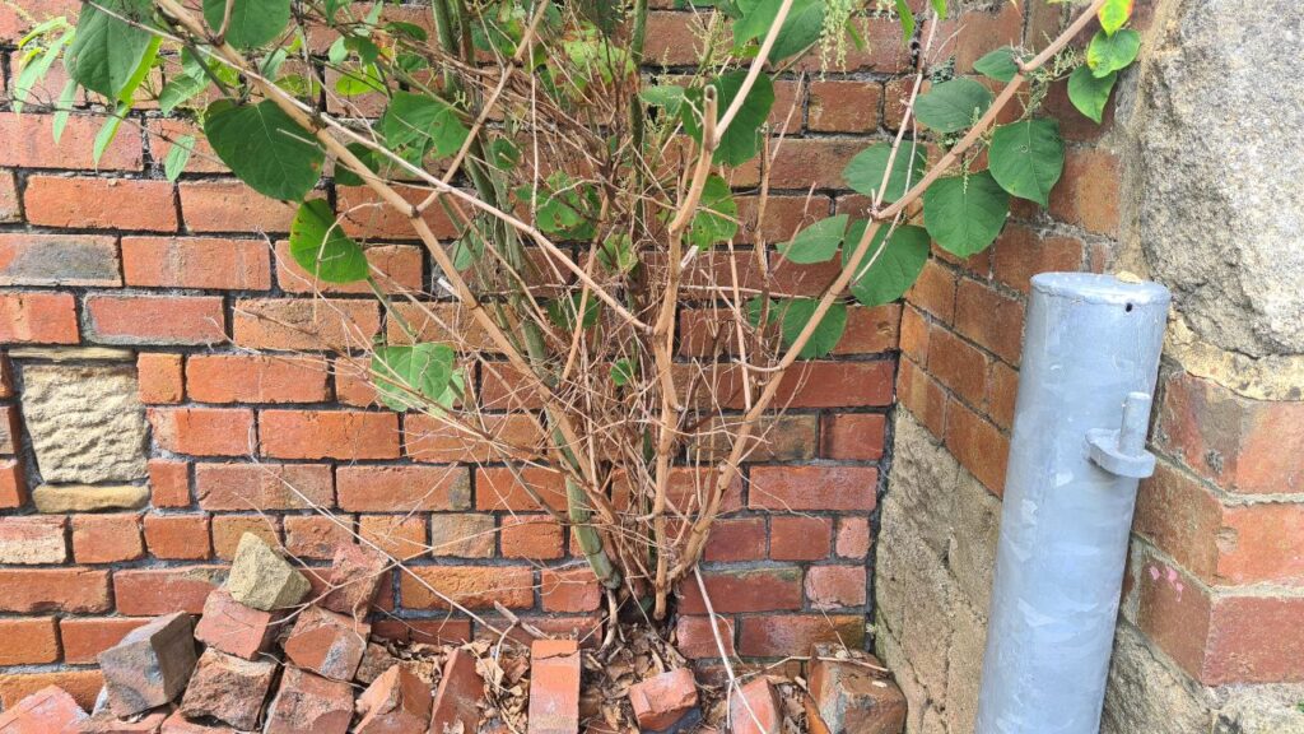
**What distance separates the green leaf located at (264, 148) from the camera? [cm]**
Its depth is about 139.8 cm.

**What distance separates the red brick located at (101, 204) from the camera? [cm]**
Its depth is about 172.4 cm.

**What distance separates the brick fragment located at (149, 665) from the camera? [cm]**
Its depth is about 171.1 cm.

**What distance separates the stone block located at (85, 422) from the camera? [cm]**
Its depth is about 181.3 cm.

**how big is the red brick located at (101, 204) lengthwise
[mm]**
228 mm, roughly.

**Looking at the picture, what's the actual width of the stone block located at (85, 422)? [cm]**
Just about 22.4 cm.

